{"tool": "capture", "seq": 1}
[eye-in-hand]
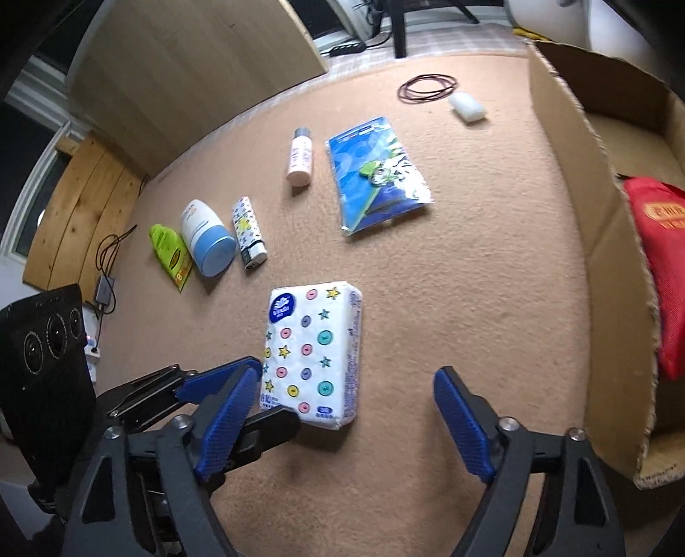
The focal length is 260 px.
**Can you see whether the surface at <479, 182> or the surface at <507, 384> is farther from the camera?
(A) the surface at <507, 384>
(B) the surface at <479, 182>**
B

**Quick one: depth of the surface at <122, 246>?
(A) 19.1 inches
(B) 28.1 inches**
A

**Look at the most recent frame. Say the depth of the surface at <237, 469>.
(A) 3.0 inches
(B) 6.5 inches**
B

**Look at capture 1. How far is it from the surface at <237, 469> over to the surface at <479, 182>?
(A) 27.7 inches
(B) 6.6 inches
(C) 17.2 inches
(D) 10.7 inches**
D

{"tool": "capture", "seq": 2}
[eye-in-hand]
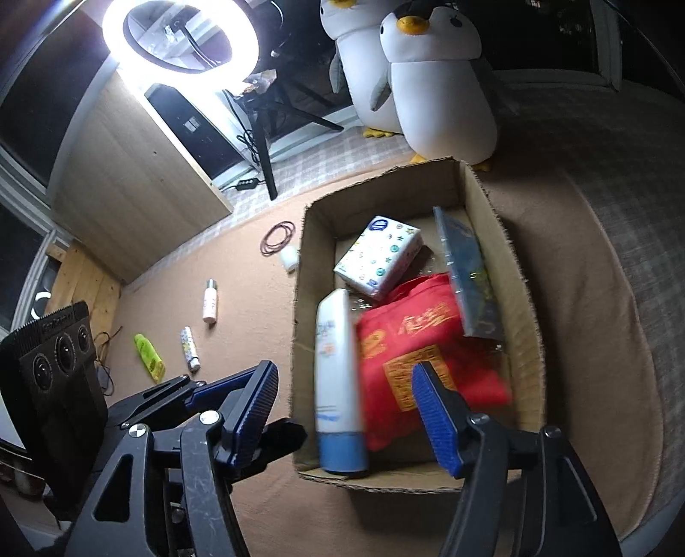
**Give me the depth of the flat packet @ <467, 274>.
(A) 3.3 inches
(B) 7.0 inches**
B

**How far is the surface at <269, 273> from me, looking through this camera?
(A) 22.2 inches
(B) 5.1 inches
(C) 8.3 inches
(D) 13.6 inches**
D

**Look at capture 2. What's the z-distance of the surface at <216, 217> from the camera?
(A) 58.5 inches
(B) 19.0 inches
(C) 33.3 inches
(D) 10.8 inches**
B

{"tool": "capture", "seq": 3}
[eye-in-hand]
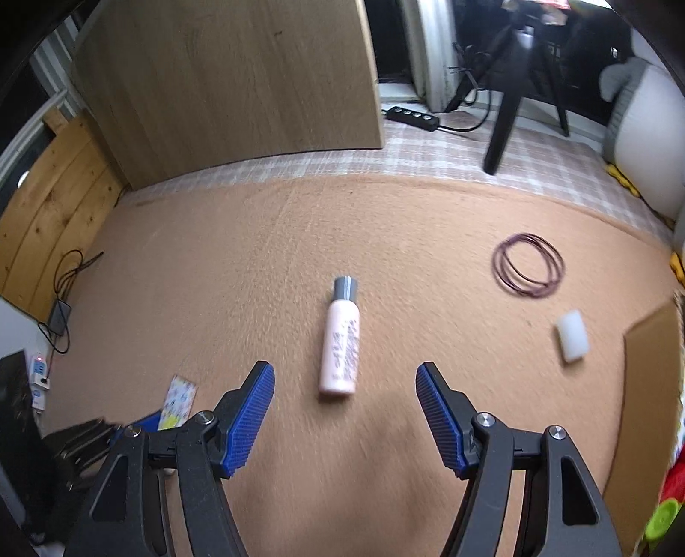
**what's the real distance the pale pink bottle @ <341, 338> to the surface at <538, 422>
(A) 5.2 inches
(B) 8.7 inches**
A

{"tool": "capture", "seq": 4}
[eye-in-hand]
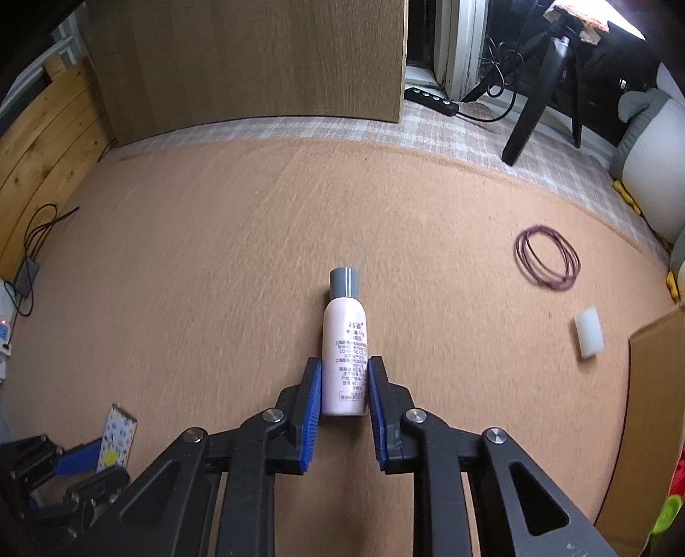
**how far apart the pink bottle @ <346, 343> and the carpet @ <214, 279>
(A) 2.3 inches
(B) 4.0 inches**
B

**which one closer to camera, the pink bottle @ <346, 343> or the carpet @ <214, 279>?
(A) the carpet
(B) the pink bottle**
B

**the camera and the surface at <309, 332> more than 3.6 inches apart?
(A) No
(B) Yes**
B

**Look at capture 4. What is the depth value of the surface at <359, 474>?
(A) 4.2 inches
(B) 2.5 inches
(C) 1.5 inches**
A

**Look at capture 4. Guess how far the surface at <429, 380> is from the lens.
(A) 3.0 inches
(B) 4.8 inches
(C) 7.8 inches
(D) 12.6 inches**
B

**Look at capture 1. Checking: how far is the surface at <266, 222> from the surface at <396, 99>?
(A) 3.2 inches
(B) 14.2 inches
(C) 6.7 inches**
C

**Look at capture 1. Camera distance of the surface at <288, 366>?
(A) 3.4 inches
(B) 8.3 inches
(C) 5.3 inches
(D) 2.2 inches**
C

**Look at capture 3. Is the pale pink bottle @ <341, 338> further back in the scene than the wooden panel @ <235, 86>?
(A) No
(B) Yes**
A

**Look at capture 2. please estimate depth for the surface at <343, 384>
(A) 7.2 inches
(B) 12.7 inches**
A

